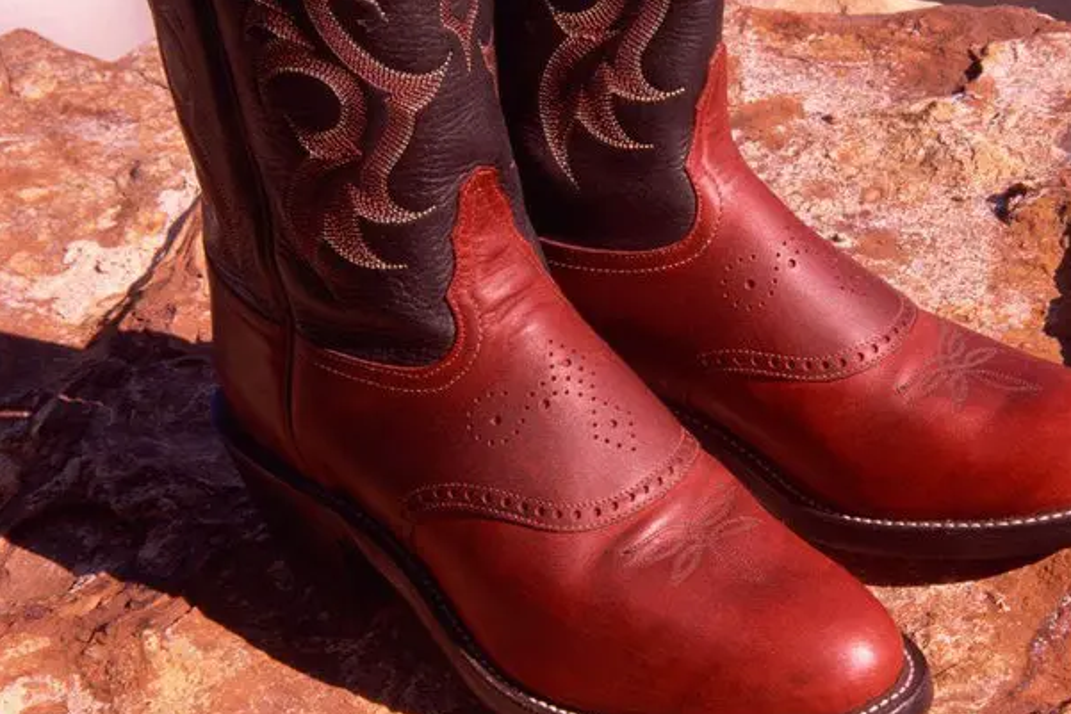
200 millimeters of clearance, enough for the leather upper @ (574, 511)? Answer yes or no. -> yes
Actual length of the leather upper @ (574, 511), please. In millimeters, please. Tell me briefly. -> I'd say 273 millimeters.
